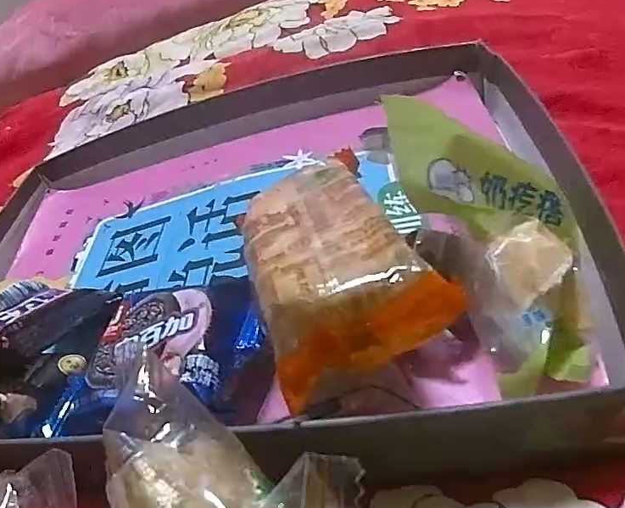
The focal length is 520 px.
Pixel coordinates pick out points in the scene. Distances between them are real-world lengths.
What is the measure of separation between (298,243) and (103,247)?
17.2 centimetres

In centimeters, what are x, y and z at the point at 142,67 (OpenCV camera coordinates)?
(-16.6, -20.4, 50.4)

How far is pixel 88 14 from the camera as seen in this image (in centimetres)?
59.4

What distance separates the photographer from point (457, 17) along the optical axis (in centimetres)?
33.8

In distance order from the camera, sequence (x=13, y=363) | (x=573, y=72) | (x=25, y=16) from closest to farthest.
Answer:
(x=13, y=363) → (x=573, y=72) → (x=25, y=16)

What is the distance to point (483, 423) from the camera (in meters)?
0.11

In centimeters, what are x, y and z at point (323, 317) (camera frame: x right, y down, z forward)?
(0.2, 1.4, 11.3)

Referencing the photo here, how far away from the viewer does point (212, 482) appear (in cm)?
8.4

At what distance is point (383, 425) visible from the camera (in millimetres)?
113

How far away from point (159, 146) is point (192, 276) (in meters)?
0.14

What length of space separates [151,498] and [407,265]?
7.1cm

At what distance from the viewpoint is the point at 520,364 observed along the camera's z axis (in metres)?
0.13

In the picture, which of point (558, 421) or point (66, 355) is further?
point (66, 355)

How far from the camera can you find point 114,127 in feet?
1.29

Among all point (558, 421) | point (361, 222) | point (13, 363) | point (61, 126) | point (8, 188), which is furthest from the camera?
point (61, 126)

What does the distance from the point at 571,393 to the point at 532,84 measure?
0.21 m

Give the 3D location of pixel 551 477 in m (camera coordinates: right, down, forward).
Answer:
(0.067, 0.055, 0.121)

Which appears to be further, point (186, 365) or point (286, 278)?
point (186, 365)

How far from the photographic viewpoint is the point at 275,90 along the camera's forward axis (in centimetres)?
30.1

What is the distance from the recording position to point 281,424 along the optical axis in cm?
11.8

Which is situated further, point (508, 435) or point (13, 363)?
point (13, 363)

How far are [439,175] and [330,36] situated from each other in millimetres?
250

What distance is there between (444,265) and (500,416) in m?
0.06
